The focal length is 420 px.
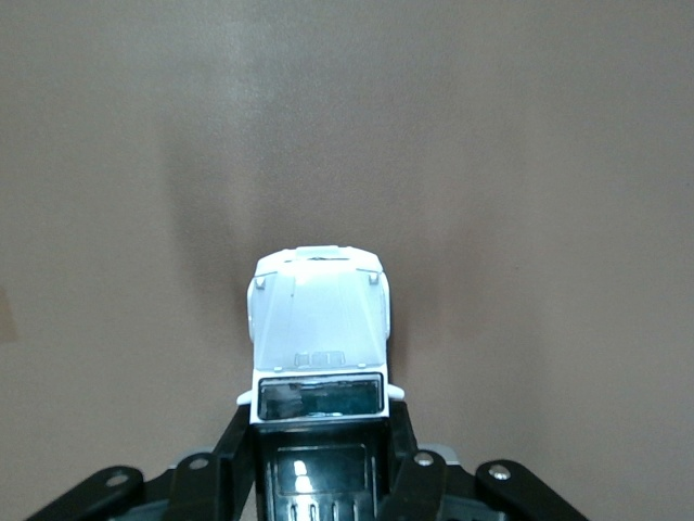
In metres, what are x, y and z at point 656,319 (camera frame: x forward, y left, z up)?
(0.181, -0.133, -0.024)

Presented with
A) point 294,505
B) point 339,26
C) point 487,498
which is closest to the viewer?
point 487,498

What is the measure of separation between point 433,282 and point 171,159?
0.12 metres

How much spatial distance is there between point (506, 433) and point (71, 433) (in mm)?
187

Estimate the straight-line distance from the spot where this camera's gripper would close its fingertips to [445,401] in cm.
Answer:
5.4

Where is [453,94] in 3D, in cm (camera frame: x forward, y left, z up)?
(16.5, -4.1, 6.7)

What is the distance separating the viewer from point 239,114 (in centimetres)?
16.3

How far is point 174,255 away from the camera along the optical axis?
0.552 ft

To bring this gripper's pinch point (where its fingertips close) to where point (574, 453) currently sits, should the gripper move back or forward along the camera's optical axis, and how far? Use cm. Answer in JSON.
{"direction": "forward", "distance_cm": 2.2}

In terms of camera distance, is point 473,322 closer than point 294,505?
No

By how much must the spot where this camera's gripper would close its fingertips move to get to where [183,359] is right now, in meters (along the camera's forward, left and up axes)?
(0.009, 0.059, 0.023)

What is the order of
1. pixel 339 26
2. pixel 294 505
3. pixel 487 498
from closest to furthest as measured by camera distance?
1. pixel 487 498
2. pixel 294 505
3. pixel 339 26

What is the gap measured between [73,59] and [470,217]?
0.542 ft

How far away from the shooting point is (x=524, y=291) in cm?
17.6

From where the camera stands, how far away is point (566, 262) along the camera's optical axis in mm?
176

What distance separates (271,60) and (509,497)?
162 millimetres

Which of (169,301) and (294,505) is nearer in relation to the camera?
(294,505)

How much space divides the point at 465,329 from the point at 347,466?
76 mm

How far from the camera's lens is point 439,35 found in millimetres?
162

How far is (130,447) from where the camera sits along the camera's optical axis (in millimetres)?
177

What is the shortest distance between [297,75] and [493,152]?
83 mm

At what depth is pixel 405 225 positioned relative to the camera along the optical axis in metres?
0.17

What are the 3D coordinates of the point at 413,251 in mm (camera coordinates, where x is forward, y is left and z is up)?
(172, -26, 6)

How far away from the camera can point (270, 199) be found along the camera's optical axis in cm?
16.7

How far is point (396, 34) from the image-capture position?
16.2 cm

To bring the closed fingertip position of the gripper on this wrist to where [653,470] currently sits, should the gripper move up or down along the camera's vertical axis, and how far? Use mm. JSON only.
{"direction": "down", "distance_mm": 31}
